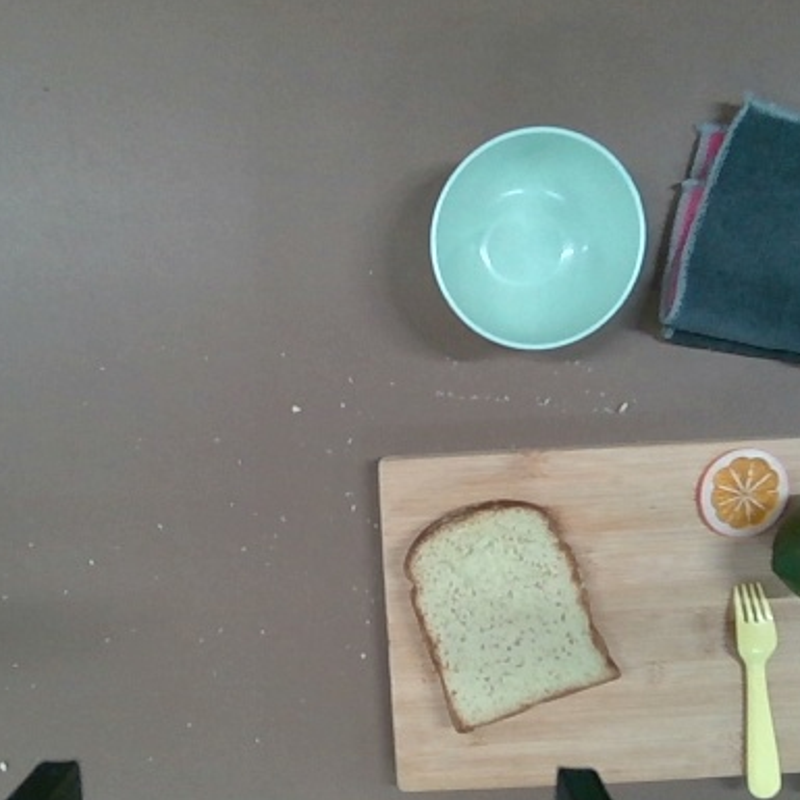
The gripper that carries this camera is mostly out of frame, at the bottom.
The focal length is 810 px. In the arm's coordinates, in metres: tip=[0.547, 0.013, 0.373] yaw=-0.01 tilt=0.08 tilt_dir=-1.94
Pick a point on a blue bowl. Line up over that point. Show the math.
Blue bowl: pixel (537, 231)
Going straight down, the gripper lands at: (372, 477)
Gap right in the picture ≈ 0.101 m
Gap up in the picture ≈ 0.154 m
Picture right, in the arm's axes = (cos(yaw), sin(yaw)) = (cos(-0.01), sin(-0.01)) = (1.000, -0.010)
Picture up, in the arm's axes = (-sin(yaw), cos(yaw)) = (0.010, 1.000)
Move = gap right × picture right + gap up × picture up = 0.101 × (1.000, -0.010) + 0.154 × (0.010, 1.000) = (0.103, 0.153) m
New position = tip + move = (0.547, 0.013) + (0.103, 0.153) = (0.650, 0.166) m
Length of the move = √(0.103² + 0.153²) = 0.184 m
Lined up before the move (within 0.02 m)? 0.184 ≥ 0.02, so no
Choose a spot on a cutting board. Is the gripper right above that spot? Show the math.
Cutting board: pixel (657, 572)
Going straight down, the gripper lands at: (372, 477)
Gap right in the picture ≈ 0.187 m
Gap up in the picture ≈ -0.061 m
Picture right, in the arm's axes = (cos(yaw), sin(yaw)) = (cos(-0.01), sin(-0.01)) = (1.000, -0.010)
Picture up, in the arm's axes = (-sin(yaw), cos(yaw)) = (0.010, 1.000)
Move = gap right × picture right + gap up × picture up = 0.187 × (1.000, -0.010) + (-0.061) × (0.010, 1.000) = (0.186, -0.063) m
New position = tip + move = (0.547, 0.013) + (0.186, -0.063) = (0.733, -0.050) m
Length of the move = √(0.186² + (-0.063)²) = 0.196 m
Lined up (within 0.02 m)? 0.196 ≥ 0.02, so no
